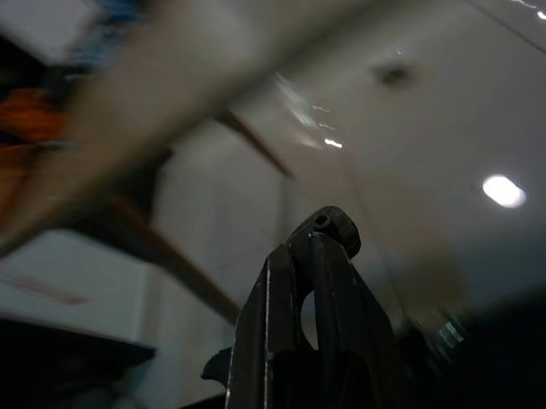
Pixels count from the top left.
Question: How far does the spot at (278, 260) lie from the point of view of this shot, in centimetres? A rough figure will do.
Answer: Approximately 9 centimetres.

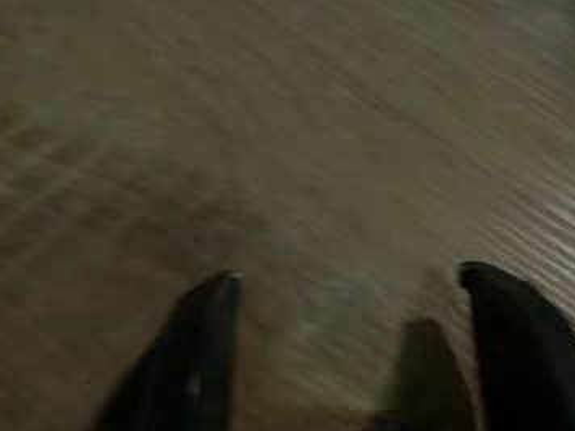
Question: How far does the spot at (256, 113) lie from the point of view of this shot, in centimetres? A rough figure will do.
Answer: Approximately 15 centimetres.

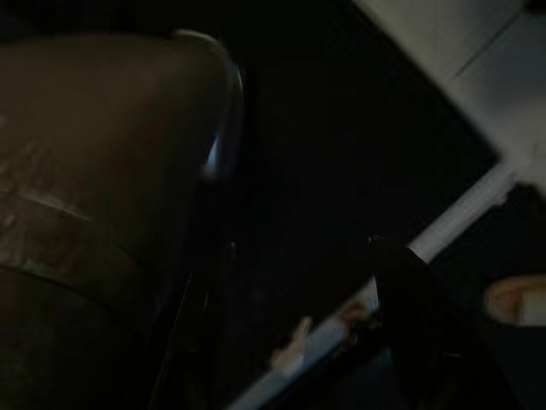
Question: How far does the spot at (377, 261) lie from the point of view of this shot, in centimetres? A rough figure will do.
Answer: Approximately 10 centimetres.

